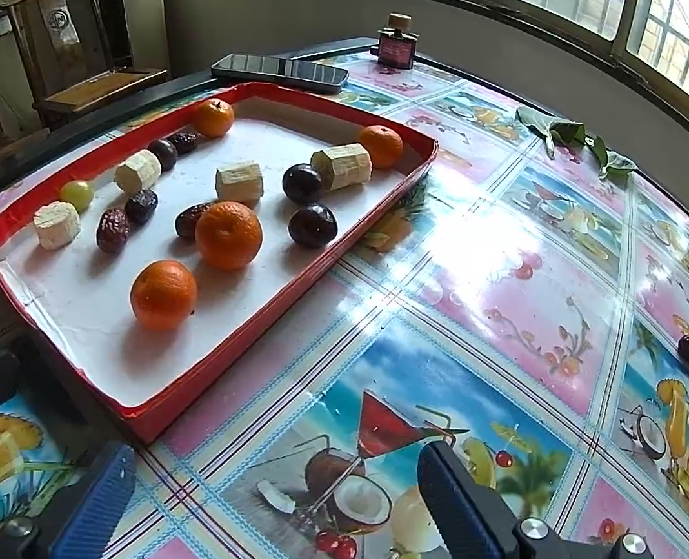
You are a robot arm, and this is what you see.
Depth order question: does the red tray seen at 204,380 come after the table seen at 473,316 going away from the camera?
No.
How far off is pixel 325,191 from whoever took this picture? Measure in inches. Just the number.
10.9
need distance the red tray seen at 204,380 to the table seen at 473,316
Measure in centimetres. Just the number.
15.0
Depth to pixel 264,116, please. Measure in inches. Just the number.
14.1
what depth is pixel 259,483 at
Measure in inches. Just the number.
5.5
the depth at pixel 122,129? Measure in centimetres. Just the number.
34.2
